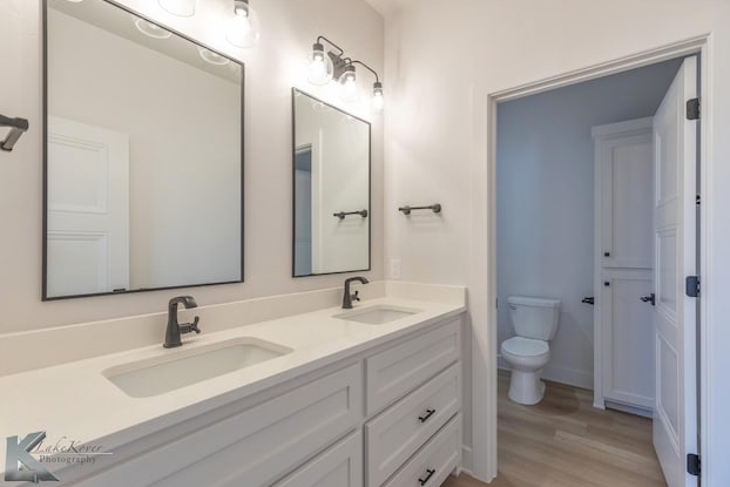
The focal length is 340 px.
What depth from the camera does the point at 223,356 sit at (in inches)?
46.3

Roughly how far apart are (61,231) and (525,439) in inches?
97.5

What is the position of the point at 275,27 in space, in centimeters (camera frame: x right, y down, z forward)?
(-40, -96, 152)

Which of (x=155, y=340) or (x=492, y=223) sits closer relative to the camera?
(x=155, y=340)

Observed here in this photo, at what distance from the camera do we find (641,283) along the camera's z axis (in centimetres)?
235

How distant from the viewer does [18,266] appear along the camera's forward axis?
89cm

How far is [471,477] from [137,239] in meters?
1.90

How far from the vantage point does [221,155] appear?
1.34 metres

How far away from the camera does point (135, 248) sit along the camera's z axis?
112 centimetres

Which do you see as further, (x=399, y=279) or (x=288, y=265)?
(x=399, y=279)

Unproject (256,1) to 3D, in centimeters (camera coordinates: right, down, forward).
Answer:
(-46, -103, 146)

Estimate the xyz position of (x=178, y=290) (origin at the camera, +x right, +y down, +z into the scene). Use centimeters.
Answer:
(-66, 17, 120)

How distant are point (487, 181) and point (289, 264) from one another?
1086 millimetres

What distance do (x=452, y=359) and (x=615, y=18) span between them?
1.66 m

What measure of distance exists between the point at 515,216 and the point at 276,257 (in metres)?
2.40

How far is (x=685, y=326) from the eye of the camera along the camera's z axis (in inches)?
53.1

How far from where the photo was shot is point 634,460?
1.86 metres

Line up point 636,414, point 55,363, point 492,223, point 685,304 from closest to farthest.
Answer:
point 55,363 < point 685,304 < point 492,223 < point 636,414

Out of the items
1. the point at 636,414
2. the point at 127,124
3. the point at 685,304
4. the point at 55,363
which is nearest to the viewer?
the point at 55,363

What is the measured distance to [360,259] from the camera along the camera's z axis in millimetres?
1994

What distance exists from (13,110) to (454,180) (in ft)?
5.64

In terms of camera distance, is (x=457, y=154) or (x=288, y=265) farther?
(x=457, y=154)

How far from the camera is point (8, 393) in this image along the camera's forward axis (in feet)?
2.50
